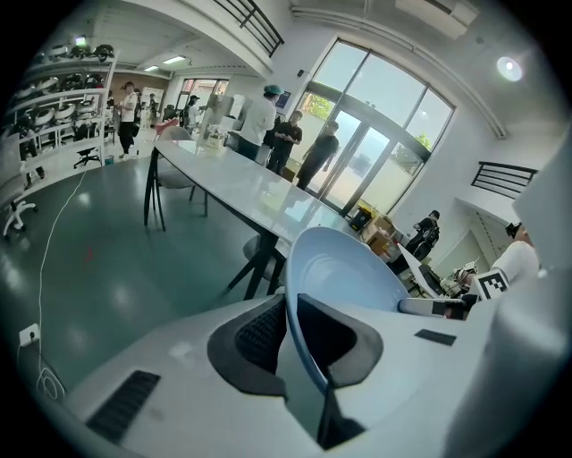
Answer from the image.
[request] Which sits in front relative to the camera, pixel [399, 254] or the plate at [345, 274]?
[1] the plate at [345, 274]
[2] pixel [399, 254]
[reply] 1
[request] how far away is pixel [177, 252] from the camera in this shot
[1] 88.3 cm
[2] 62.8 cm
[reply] 1
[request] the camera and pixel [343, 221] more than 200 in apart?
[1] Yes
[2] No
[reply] 2
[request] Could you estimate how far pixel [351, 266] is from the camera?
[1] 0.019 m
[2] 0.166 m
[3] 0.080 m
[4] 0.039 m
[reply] 2
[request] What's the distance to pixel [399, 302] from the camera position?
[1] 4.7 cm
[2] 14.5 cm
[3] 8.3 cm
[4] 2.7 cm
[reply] 2
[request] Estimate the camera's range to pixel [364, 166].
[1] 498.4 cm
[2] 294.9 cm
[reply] 2
